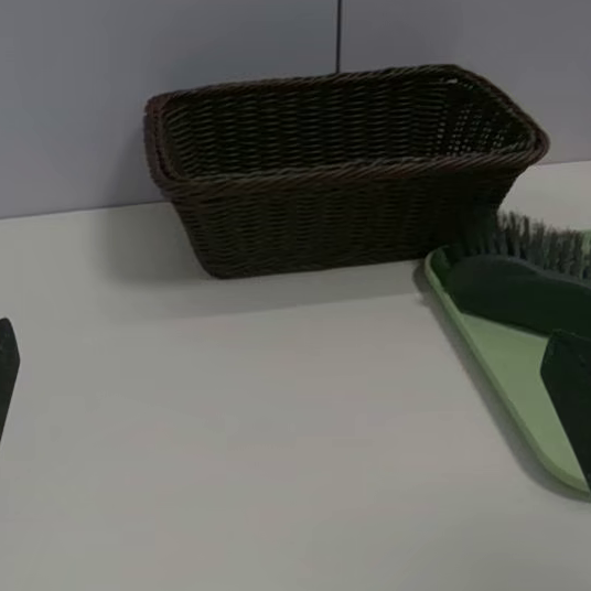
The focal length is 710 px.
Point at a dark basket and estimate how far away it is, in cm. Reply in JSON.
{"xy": [321, 172], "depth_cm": 49.4}
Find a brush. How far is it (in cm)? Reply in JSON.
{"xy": [537, 277], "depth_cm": 47.2}
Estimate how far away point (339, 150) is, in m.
0.667
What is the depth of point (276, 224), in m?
0.535
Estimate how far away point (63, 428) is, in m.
0.453
